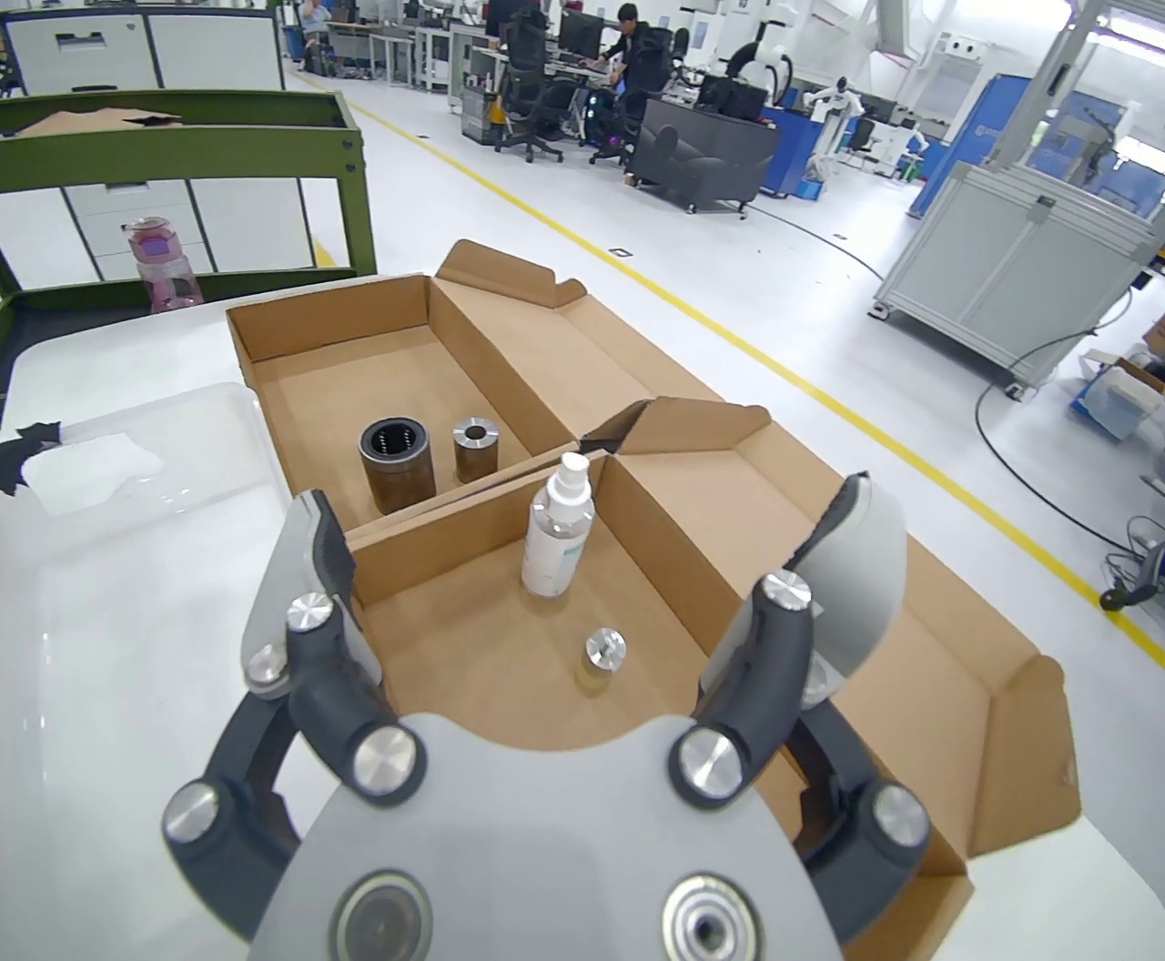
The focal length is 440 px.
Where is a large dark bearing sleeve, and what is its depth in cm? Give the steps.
Position in the image: (398, 459)
Endpoints: (365, 473), (431, 453)
Size in the image = √((431 - 365)² + (473 - 453)²) = 69 px
True size ≈ 4.9 cm
Distance = focal length × true size / size in the image = 440 × 4.9 / 69 = 31.2 cm
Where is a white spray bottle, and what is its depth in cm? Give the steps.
Position in the image: (552, 547)
Endpoints: (529, 515), (588, 535)
Size in the image = √((588 - 529)² + (535 - 515)²) = 62 px
True size ≈ 4.0 cm
Distance = focal length × true size / size in the image = 440 × 4.0 / 62 = 28.4 cm
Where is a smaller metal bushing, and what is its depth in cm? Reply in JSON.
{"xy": [474, 447], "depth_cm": 36.5}
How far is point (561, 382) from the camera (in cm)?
43.8
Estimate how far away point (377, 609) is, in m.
0.313
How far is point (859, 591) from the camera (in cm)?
8.3
